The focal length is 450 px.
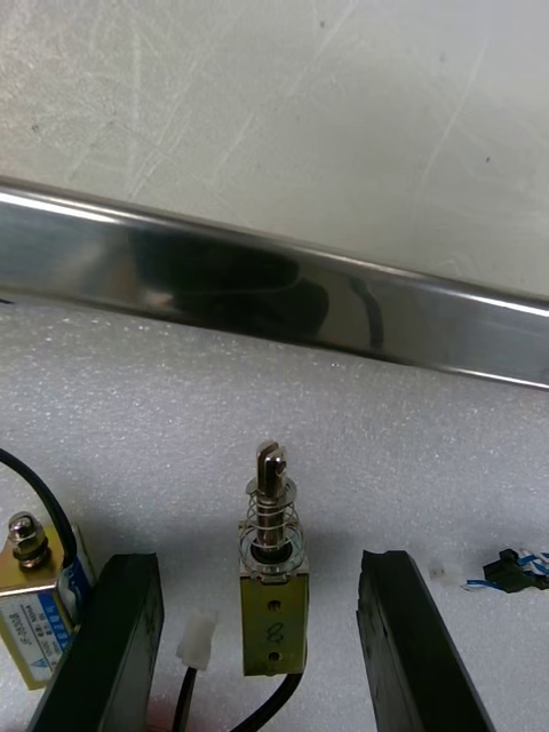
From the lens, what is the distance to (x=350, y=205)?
0.08m

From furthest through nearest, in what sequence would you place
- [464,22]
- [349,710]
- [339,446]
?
[349,710] → [339,446] → [464,22]

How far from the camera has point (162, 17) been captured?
6.9cm

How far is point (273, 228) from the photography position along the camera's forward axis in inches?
3.22

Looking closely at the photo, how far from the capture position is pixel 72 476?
0.301 ft

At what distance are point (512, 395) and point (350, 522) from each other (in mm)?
45

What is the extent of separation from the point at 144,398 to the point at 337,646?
0.09 m

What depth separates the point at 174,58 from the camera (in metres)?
0.07

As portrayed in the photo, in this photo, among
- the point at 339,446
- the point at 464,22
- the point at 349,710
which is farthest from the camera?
the point at 349,710

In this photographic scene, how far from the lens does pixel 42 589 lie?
0.08 meters

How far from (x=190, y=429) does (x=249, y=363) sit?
1.8cm

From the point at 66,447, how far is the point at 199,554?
0.04 meters

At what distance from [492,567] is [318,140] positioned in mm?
108

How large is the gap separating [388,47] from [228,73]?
0.03 meters

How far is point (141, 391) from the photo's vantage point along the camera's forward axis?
8.6 cm

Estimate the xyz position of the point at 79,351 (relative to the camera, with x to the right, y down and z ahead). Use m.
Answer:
(-0.034, -0.001, 0.082)

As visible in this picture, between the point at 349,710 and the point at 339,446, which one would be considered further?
the point at 349,710

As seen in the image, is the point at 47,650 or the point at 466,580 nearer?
the point at 47,650

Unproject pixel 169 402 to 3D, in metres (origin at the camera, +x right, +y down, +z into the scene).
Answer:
(-0.018, 0.009, 0.088)

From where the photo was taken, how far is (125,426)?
3.49 inches

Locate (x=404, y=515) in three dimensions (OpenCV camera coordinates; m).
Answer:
(0.033, 0.037, 0.104)

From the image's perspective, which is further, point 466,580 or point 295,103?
point 466,580

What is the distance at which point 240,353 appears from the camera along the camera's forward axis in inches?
3.38
